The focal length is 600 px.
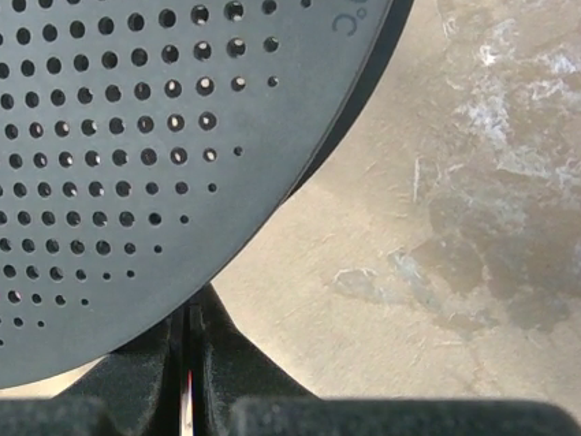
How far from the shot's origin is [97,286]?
90mm

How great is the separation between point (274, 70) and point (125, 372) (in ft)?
0.16

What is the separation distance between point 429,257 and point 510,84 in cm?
7.8

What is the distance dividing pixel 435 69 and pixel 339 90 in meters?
0.22

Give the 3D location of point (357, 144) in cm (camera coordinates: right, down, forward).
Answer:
(3.0, -3.5, 29.1)

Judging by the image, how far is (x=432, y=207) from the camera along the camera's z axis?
263 millimetres

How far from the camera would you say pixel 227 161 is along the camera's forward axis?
0.08 metres

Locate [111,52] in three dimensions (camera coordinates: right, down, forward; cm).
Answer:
(-2.5, -2.3, 8.1)

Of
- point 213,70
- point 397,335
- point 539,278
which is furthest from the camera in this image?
point 397,335

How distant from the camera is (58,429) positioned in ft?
0.10

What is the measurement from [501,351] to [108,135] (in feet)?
0.63

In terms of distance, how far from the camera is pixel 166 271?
0.09 m

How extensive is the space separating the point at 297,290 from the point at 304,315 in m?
0.01

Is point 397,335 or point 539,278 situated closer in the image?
point 539,278

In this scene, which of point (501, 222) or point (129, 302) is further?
point (501, 222)

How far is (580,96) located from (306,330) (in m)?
0.14

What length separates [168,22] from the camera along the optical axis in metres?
0.08

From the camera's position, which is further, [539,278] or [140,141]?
[539,278]

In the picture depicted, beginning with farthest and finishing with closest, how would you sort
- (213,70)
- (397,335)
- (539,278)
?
(397,335) > (539,278) > (213,70)

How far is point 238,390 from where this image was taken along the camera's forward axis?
0.264 feet

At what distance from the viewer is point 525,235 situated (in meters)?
0.24

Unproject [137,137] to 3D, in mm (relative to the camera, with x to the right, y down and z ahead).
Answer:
(-22, -11, 82)

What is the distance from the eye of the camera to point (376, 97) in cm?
29.3
